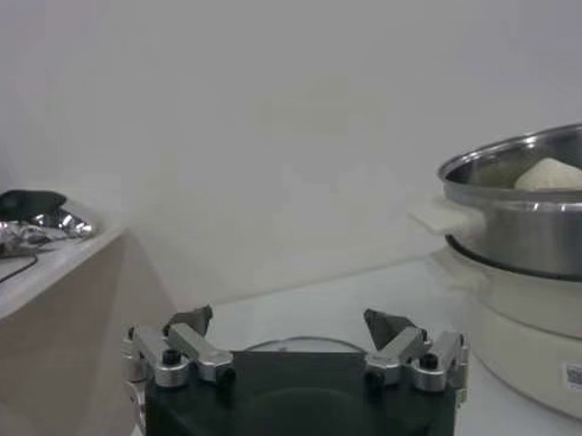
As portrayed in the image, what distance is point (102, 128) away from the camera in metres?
0.69

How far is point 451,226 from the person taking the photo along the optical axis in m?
0.36

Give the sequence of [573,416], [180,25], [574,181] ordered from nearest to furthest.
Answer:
[573,416] < [574,181] < [180,25]

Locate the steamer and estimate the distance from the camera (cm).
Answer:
[557,213], 29.6 cm

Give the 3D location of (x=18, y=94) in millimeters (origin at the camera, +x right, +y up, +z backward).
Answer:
(-489, 222, -673)

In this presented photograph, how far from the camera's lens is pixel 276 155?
705 mm

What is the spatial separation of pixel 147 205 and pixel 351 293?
40.9cm

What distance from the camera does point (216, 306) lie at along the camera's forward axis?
30.33 inches

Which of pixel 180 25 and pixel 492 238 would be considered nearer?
pixel 492 238

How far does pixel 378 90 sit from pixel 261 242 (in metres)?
0.34

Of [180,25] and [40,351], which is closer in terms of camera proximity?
[180,25]

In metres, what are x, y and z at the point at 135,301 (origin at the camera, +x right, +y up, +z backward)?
(-0.316, -0.169, -0.775)

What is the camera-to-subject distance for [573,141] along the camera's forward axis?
0.48m

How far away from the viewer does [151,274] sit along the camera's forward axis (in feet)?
2.49

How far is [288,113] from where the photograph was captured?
2.257 feet

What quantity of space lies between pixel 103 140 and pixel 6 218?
0.21m

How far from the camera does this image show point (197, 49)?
66.0 centimetres

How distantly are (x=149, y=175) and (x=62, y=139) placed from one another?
172mm
